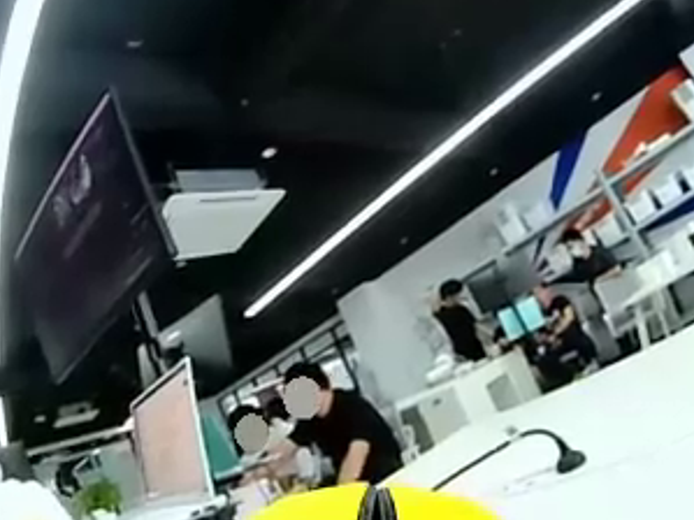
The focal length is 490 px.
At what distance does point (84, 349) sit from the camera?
2.950 feet

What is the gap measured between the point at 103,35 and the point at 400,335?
4.169 m

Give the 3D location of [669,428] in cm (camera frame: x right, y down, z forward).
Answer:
(34.3, 18.2, 42.0)

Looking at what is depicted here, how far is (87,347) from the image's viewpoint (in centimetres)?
89.5

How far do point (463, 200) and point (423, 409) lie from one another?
2616mm

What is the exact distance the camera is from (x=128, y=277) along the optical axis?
0.778m

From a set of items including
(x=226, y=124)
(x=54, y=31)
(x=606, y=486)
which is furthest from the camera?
(x=226, y=124)

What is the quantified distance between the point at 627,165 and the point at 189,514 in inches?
195.35

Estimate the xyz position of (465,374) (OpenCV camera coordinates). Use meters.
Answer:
(0.943, 0.925, 3.780)

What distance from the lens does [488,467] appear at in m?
0.692

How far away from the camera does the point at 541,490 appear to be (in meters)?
0.467

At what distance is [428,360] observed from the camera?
5076 millimetres

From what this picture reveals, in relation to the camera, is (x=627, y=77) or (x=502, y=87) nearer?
(x=502, y=87)

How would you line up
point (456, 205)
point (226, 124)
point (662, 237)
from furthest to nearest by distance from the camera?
point (456, 205) → point (662, 237) → point (226, 124)

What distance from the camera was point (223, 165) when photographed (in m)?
3.536

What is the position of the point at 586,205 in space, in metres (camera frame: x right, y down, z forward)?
(2.487, -0.578, 4.671)

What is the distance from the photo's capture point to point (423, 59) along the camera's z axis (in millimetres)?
3322

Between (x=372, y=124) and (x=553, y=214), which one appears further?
(x=553, y=214)

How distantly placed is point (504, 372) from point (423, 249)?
1.974 m

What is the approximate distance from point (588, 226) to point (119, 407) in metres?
5.468

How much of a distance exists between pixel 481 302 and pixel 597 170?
1928mm

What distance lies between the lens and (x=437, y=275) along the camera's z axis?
5.312 m

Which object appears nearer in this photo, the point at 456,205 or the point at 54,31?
the point at 54,31
